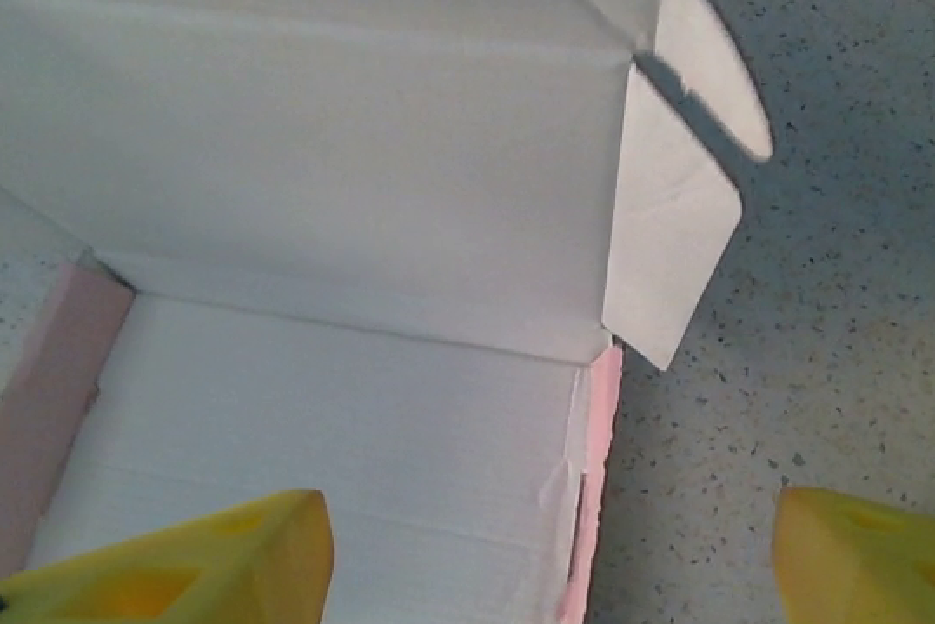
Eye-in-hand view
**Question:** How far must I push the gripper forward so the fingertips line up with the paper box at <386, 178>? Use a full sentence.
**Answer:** For the fingertips to be even with the paper box at <386, 178>, the arm must advance 8.1 centimetres.

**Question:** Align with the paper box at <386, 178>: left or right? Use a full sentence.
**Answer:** Relative to my fingers, the paper box at <386, 178> is on my left.

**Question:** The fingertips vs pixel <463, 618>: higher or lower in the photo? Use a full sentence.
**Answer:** The fingertips are higher in the photo.

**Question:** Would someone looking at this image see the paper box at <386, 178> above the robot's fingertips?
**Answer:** Yes.

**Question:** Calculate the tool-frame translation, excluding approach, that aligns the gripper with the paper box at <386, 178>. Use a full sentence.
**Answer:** In the tool frame, pointing the fingers straight at the paper box at <386, 178> calls for a shift of 3.7 centimetres left and 2.2 centimetres up.

